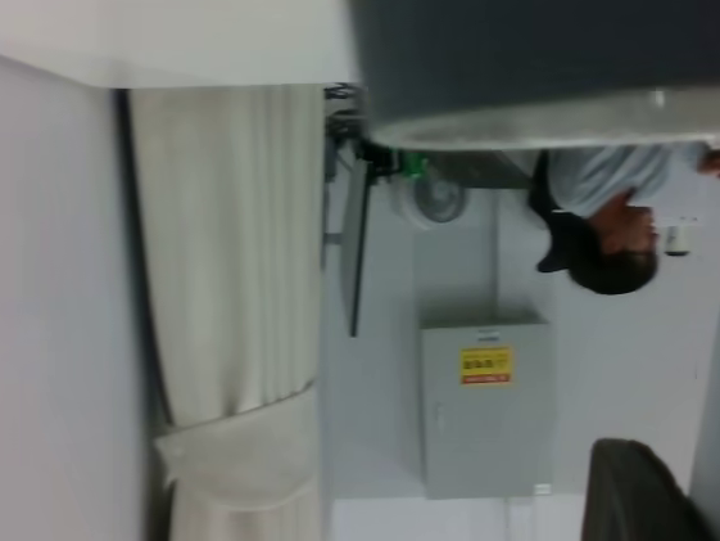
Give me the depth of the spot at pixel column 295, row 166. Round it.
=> approx. 77 centimetres
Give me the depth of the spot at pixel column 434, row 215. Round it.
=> approx. 282 centimetres
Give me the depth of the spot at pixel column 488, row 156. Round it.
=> approx. 167 centimetres
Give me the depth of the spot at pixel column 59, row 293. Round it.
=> approx. 60 centimetres
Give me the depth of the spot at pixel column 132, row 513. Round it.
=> approx. 75 centimetres
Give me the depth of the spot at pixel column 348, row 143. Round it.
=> approx. 201 centimetres
